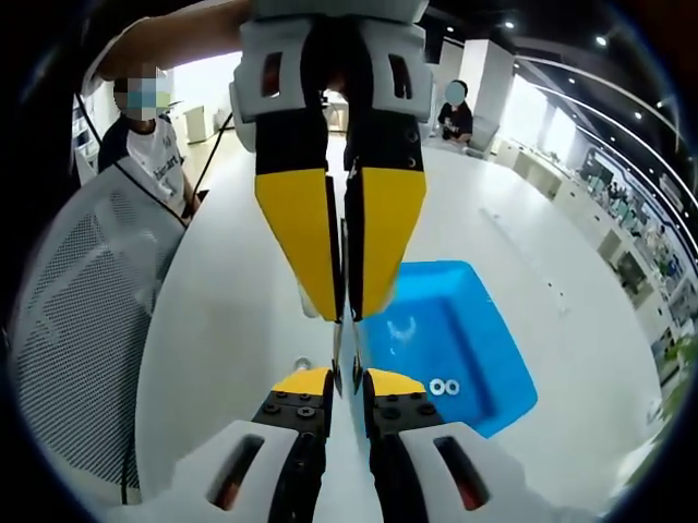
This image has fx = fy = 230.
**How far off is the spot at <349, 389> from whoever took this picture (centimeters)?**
approx. 17.5 centimeters

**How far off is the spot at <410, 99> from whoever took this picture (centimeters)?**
approx. 6.3 centimeters

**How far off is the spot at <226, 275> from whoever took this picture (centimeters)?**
approx. 24.3 centimeters

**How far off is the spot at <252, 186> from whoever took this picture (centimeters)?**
approx. 39.6 centimeters

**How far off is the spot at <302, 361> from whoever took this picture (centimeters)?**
approx. 18.8 centimeters

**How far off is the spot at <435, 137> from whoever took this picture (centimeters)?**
approx. 191.8 centimeters

